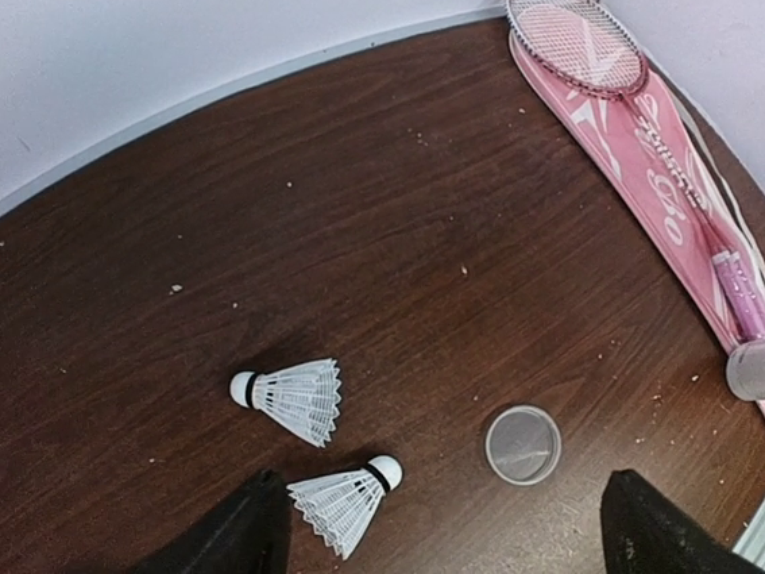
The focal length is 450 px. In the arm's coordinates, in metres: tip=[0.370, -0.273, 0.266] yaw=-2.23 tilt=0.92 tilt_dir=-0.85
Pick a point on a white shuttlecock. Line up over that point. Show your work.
White shuttlecock: at (300, 397)
Going straight down, the gripper lands at: (372, 482)
Error right in the picture ≈ -0.054 m
Error up in the picture ≈ 0.055 m
Picture right, in the arm's axes = (cos(yaw), sin(yaw)) = (cos(-2.23), sin(-2.23)) = (-0.612, -0.790)
Picture up, in the arm's axes = (-sin(yaw), cos(yaw)) = (0.790, -0.612)
Move = error right · picture right + error up · picture up = -0.054 · (-0.612, -0.790) + 0.055 · (0.790, -0.612) = (0.076, 0.009) m
Target = tip + move = (0.370, -0.273) + (0.076, 0.009) = (0.446, -0.264) m
Length of the move = √(0.076² + 0.009²) = 0.077 m
Lined up to begin with (within 0.02 m)? 0.077 ≥ 0.02, so no
